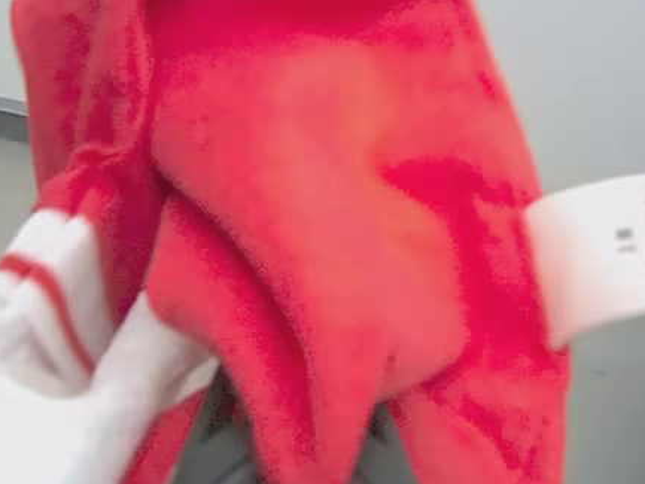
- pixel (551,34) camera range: 0.631 m
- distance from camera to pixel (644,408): 0.660 m
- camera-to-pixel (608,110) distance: 0.660 m
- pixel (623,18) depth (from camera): 0.606 m
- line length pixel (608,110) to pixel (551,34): 0.089 m
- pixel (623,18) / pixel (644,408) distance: 0.341 m
